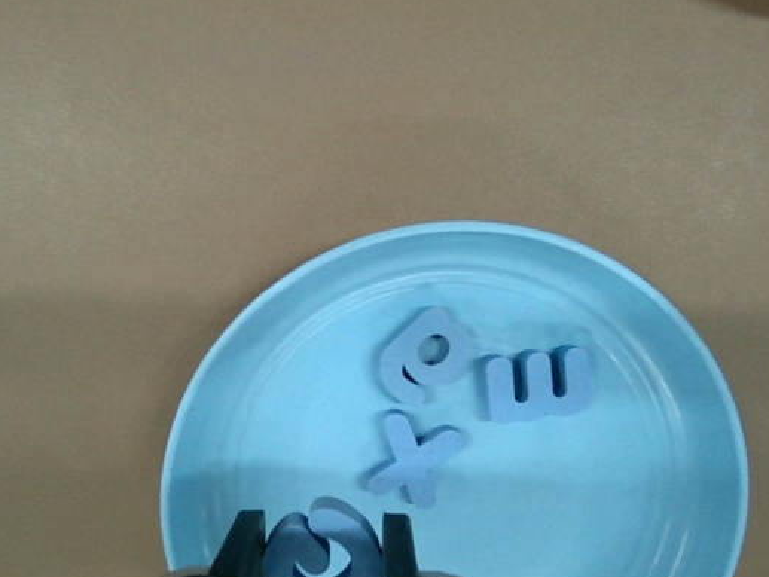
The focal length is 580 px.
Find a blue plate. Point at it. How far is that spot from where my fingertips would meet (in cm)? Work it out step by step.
Where the fingertips would meet: pixel (322, 561), depth ≈ 16.4 cm
Blue plate: pixel (607, 509), depth ≈ 21.5 cm
Ahead = object depth - fingertip depth = 21.5 - 16.4 = 5.1 cm
Right of the fingertips ≈ 10.3 cm
Down from the fingertips ≈ 0.0 cm
Straight-line distance = √(ahead² + right² + down²) = √(5.1² + 10.3² + 0.0²) = 11.5 cm
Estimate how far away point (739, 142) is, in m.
0.198
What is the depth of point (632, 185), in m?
0.200
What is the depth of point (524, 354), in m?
0.202
